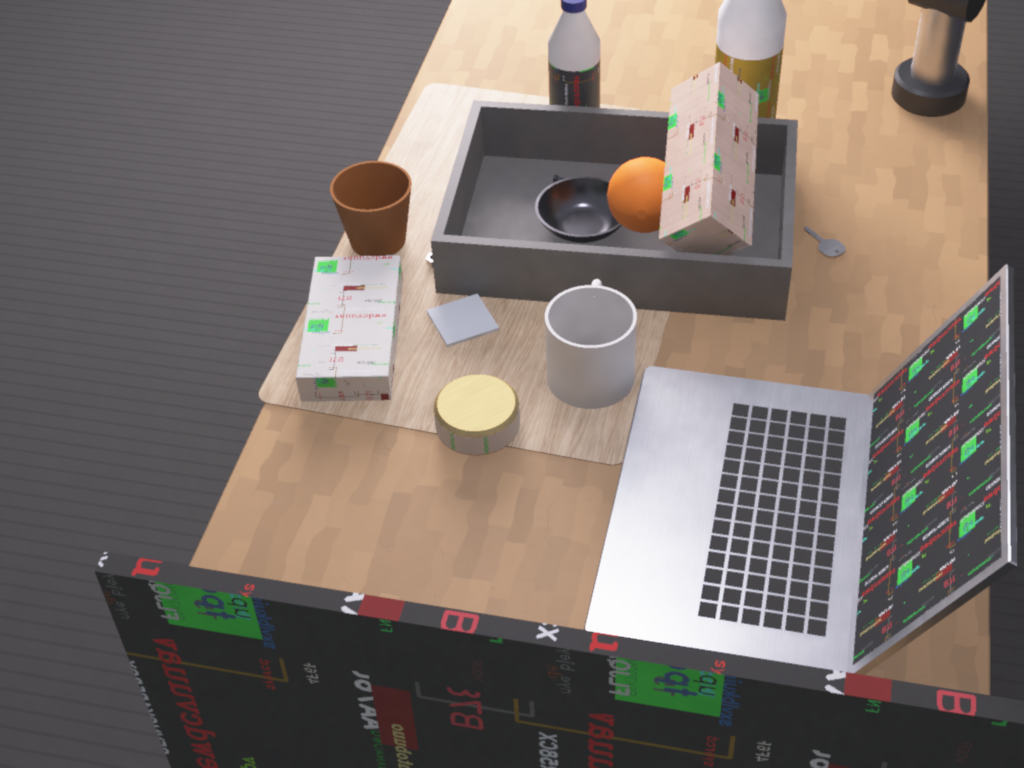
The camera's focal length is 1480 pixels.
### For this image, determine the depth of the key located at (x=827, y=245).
1.66m.

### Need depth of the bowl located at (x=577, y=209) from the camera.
1.71m.

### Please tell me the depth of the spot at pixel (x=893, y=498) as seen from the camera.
1.32m.

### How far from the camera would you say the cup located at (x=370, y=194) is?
1.69m.

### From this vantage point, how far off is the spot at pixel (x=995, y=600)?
2.04m.

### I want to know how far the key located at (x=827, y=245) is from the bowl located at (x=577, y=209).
0.29m.

